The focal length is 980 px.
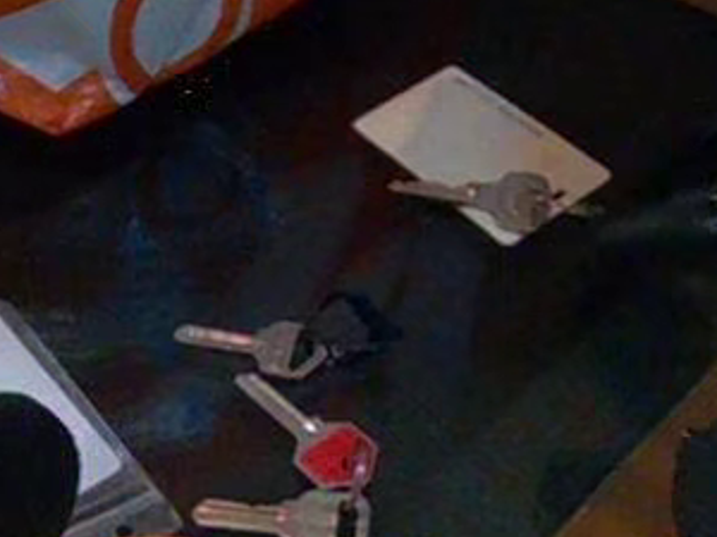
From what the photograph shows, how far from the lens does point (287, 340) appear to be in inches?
11.72

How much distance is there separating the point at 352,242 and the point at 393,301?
3.0 centimetres

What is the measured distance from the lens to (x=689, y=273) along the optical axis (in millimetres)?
338

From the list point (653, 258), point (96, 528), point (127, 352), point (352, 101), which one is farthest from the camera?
point (352, 101)

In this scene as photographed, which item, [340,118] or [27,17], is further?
[340,118]

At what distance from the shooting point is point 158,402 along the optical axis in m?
0.28

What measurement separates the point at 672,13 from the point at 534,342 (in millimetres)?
201

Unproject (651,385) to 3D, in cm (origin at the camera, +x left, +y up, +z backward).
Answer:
(-9.0, -3.7, -30.5)

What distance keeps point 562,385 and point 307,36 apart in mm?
192

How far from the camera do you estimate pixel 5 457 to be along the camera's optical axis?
8.2 cm

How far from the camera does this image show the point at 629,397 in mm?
302

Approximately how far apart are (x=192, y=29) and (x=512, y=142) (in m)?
0.12

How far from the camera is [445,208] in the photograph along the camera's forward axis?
13.77 inches

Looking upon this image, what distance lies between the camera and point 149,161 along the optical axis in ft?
1.18

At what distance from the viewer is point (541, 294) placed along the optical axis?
326 millimetres

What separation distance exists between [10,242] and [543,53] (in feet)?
0.74

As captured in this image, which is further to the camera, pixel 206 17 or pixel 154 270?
pixel 206 17

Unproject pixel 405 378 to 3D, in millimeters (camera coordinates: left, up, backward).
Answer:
(-14, -34, -297)

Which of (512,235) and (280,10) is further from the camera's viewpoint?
(280,10)

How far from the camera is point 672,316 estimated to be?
0.32 metres

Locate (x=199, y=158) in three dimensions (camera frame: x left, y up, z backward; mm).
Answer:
(59, 39, -361)

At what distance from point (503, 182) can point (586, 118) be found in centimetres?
5.8

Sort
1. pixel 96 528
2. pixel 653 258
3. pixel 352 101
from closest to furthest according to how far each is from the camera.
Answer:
1. pixel 96 528
2. pixel 653 258
3. pixel 352 101
